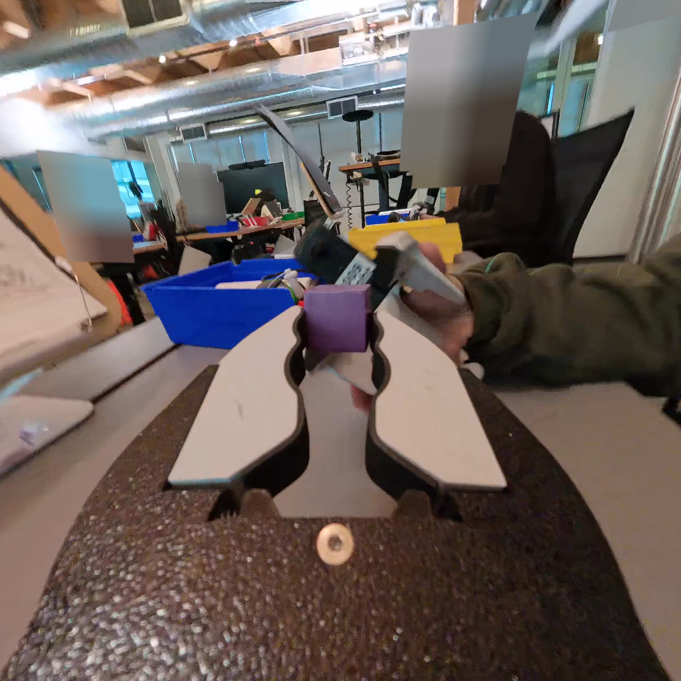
far object the spot at (8, 633) vs the spot at (626, 139) = spot at (626, 139)
the spot at (201, 29) distance from viewpoint (m) = 2.94
the spot at (8, 633) to the spot at (201, 29) dist (m) = 4.43
